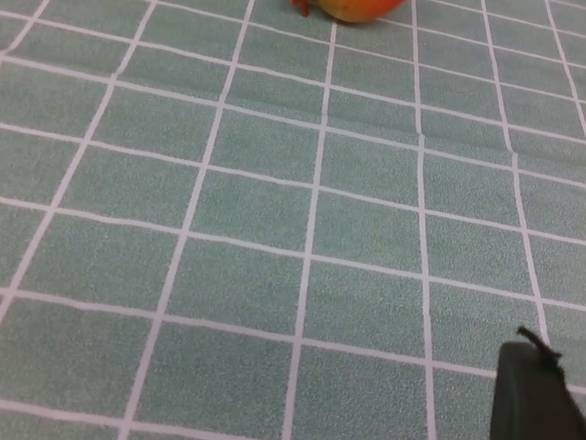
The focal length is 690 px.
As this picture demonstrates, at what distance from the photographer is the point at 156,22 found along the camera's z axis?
0.357 m

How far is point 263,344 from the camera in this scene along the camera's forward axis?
239 mm

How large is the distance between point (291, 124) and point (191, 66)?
5.8 cm

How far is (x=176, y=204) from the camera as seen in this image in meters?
0.274

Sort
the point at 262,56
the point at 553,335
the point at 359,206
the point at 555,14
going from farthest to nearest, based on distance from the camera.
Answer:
1. the point at 555,14
2. the point at 262,56
3. the point at 359,206
4. the point at 553,335

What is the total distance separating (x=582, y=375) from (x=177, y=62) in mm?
229

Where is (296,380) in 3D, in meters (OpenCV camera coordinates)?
(0.001, 0.054, 0.231)

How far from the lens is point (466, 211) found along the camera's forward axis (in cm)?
30.6

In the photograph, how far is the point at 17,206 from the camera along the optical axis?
0.850ft

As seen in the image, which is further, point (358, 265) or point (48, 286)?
point (358, 265)

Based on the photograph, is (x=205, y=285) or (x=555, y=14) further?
(x=555, y=14)

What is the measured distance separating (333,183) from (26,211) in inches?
4.81

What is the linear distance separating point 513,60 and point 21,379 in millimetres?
320

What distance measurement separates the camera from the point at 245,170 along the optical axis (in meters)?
0.295

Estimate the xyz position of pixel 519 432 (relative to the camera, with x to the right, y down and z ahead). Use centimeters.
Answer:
(3.0, 2.8, 9.0)

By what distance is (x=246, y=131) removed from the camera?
313mm

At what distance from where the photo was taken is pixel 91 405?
0.213 metres

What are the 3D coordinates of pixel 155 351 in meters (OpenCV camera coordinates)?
(-0.045, 0.043, 0.229)

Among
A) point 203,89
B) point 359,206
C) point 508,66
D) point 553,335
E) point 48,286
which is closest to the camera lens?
point 48,286

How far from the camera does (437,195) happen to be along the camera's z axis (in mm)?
309

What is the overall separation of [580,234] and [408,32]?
162 mm

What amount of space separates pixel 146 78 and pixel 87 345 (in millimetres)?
144

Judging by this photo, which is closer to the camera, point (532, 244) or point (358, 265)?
point (358, 265)
